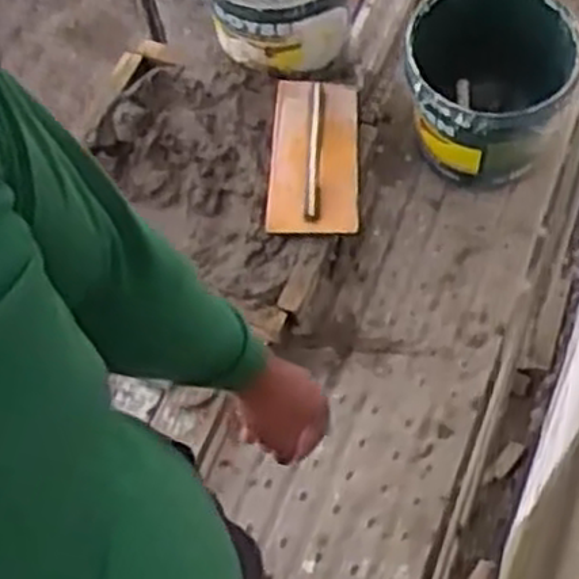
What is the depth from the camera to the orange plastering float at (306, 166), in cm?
177.7
